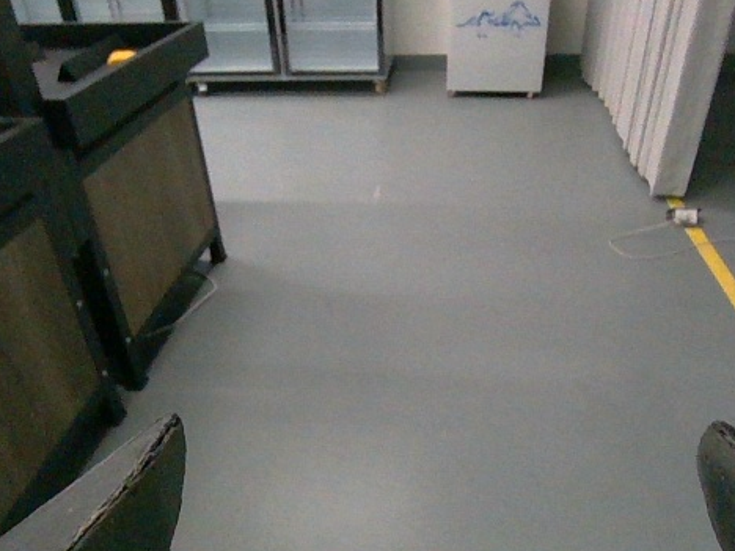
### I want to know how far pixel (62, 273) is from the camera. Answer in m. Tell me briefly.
About 1.25 meters.

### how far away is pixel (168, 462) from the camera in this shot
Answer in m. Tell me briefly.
It's about 0.09 meters away.

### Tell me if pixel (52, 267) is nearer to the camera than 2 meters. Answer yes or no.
Yes.

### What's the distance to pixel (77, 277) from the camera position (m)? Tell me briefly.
1.31 meters, roughly.

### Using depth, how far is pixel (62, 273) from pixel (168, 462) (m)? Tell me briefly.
Around 1.29 meters, point to point.

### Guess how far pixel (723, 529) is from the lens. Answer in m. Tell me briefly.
Roughly 0.09 meters from the viewpoint.

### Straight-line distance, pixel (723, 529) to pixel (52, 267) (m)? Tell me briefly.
Somewhere around 1.31 meters.

